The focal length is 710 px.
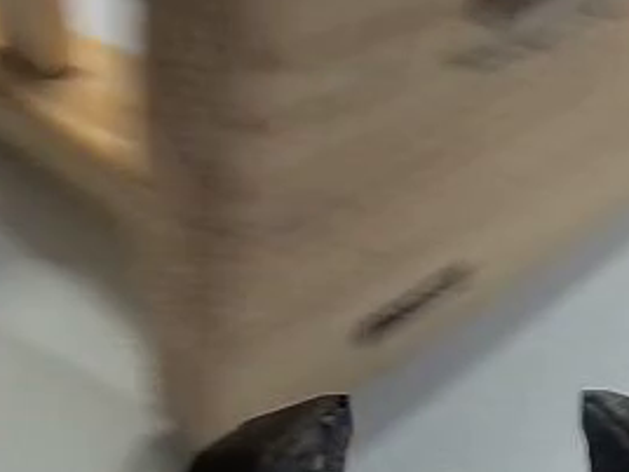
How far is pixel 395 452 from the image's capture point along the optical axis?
167 mm

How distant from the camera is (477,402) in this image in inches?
7.06

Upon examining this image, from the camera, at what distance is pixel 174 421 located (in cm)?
16.5

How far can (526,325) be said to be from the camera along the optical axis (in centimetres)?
20.1

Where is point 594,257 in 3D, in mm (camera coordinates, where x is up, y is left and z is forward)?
(-6, -91, 223)

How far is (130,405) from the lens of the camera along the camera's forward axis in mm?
174

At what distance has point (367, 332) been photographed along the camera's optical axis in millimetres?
160

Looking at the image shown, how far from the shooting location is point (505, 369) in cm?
18.8

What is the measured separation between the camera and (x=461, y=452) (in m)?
0.168

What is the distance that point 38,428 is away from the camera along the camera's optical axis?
16.8 centimetres
